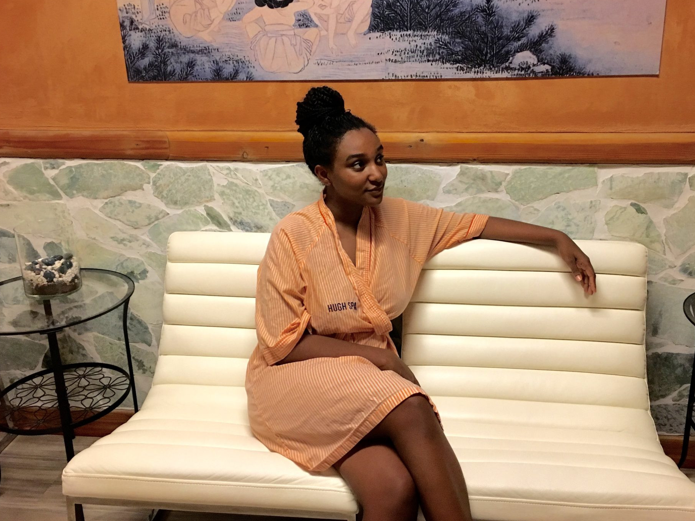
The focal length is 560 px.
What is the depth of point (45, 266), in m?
1.915
